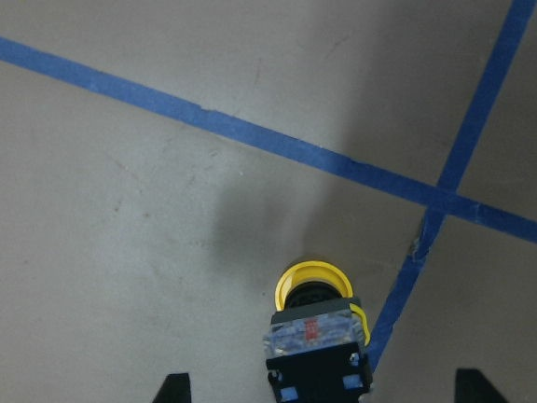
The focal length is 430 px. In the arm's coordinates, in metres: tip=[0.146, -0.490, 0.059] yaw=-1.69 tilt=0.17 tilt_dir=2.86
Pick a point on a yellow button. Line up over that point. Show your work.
Yellow button: pixel (316, 350)
Where the gripper would land: (319, 380)
Offset right in the picture ≈ -0.001 m
Offset up in the picture ≈ 0.019 m
Picture right, in the arm's axes = (cos(yaw), sin(yaw)) = (cos(-1.69), sin(-1.69)) = (-0.119, -0.993)
Picture up, in the arm's axes = (-sin(yaw), cos(yaw)) = (0.993, -0.119)
Move = offset right × picture right + offset up × picture up = -0.001 × (-0.119, -0.993) + 0.019 × (0.993, -0.119) = (0.019, -0.001) m
Goal = tip + move = (0.146, -0.490) + (0.019, -0.001) = (0.165, -0.491) m
Length of the move = √(0.019² + (-0.001)²) = 0.019 m
Lined up to begin with (within 0.02 m)? 0.019 < 0.02, so yes
